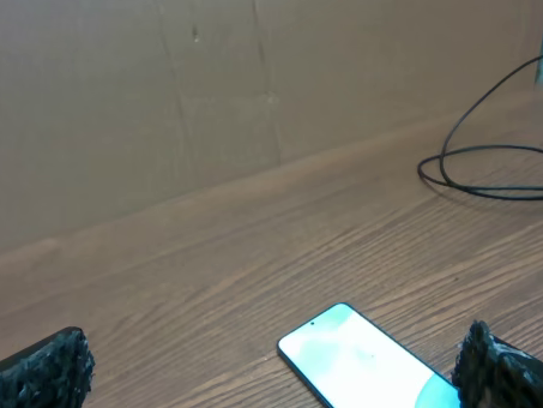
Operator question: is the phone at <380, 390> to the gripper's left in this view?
No
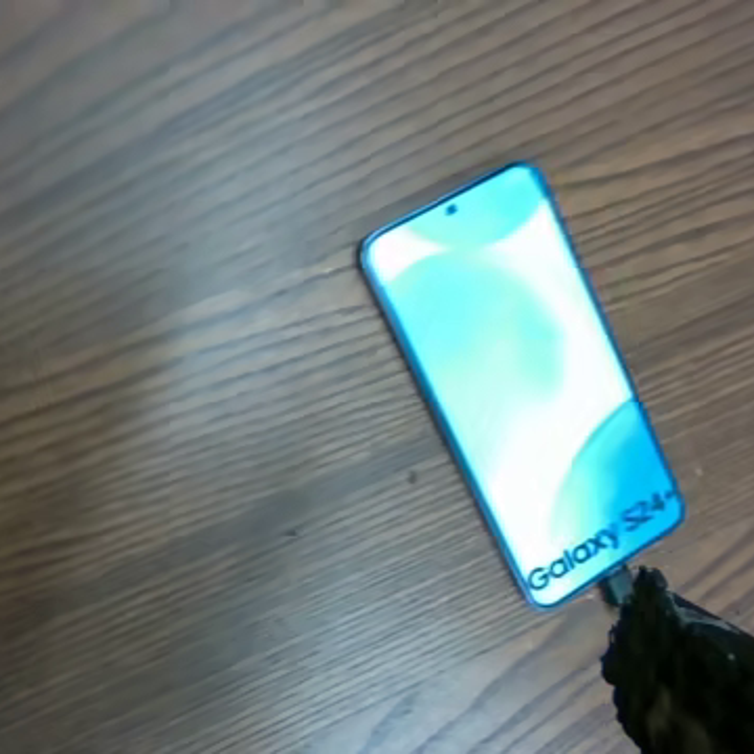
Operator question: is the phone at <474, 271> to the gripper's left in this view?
No
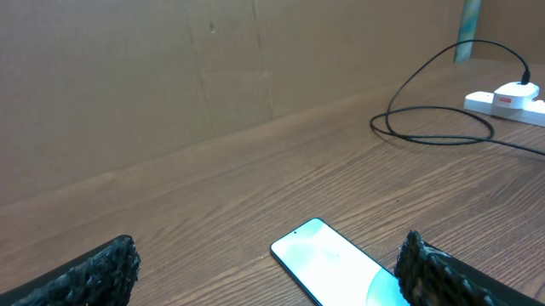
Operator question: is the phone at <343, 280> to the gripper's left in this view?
No
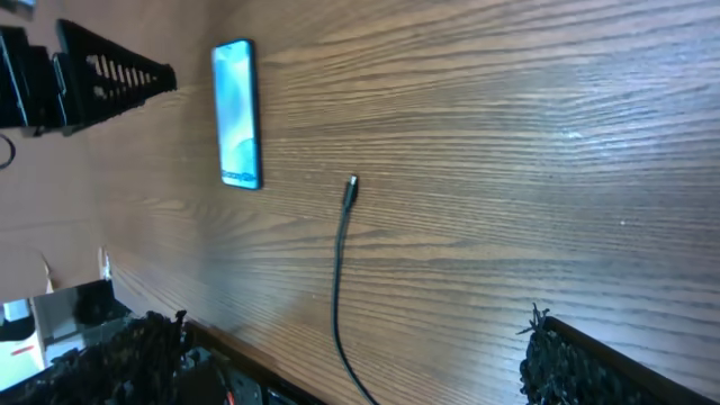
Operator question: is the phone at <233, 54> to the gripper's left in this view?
Yes
